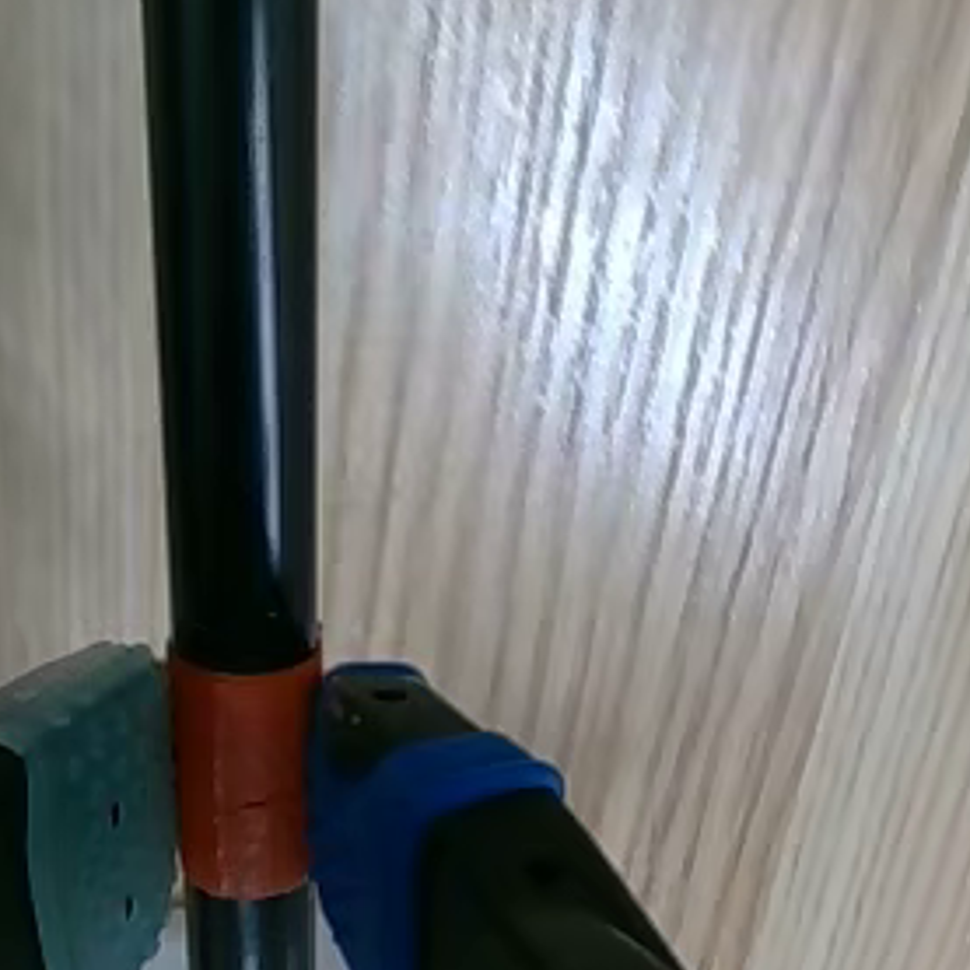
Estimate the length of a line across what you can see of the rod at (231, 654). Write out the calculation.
Actual size ≈ 1.1 cm
Opposite edges: (169, 654), (316, 654)
Apparent size = 316 − 169 = 147 px
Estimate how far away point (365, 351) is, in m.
0.144
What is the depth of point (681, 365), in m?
0.155
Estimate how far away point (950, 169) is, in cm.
15.3
